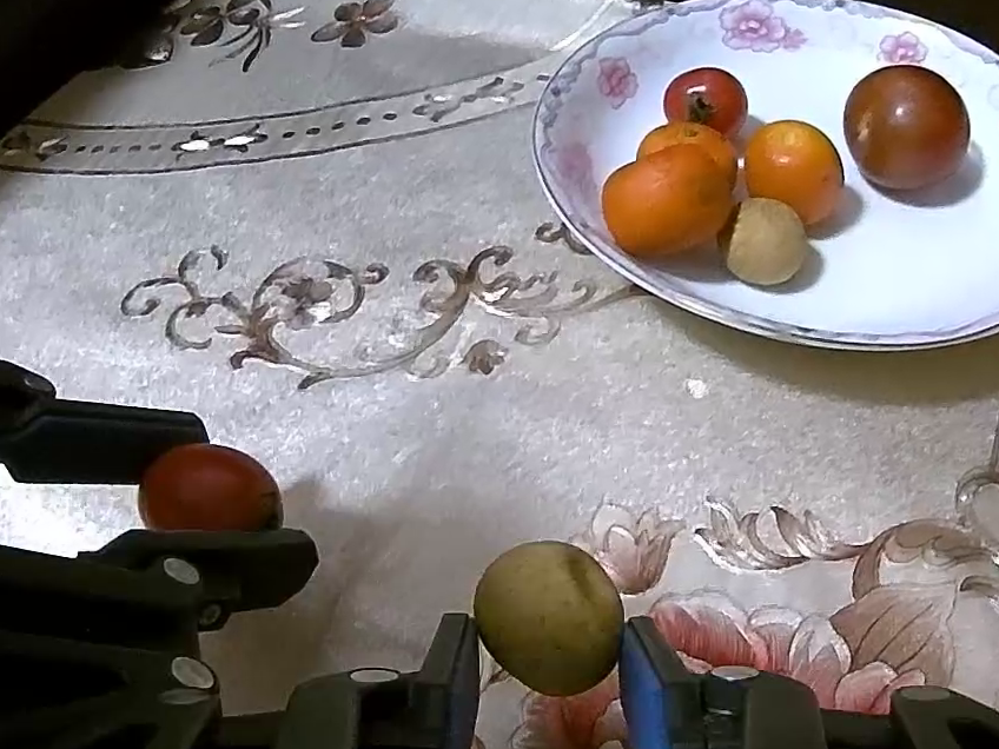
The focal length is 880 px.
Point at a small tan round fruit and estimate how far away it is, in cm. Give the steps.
Pixel: (544, 597)
Edge pixels: (495, 559), (608, 673)
Size in the image = √((608 − 495)² + (673 − 559)²) = 161 px
Actual size ≈ 2.7 cm
Depth = focal length × actual size ÷ size in the image = 880 × 2.7 ÷ 161 = 14.8 cm
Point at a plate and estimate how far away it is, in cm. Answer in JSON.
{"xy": [964, 257], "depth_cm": 24.3}
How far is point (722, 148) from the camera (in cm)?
25.2
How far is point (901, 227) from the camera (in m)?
0.256
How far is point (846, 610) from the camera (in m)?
0.193
